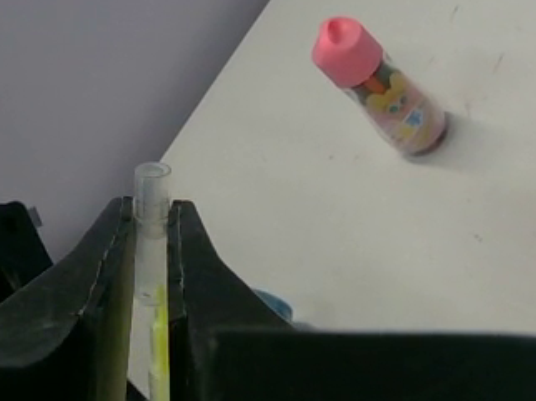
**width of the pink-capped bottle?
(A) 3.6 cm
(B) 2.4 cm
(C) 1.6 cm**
A

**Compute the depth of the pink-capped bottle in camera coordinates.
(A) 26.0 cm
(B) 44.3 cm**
B

